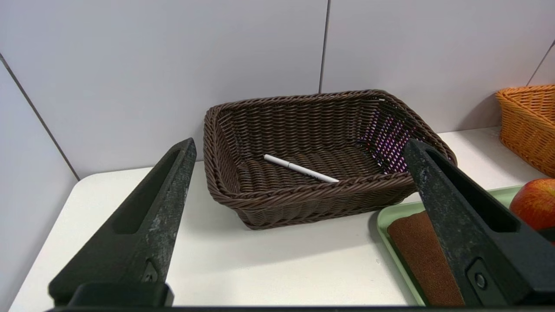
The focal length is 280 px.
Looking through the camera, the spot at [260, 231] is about 0.373 metres away.
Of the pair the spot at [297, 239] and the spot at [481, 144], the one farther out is the spot at [481, 144].
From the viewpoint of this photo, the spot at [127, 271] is 0.063 metres away.
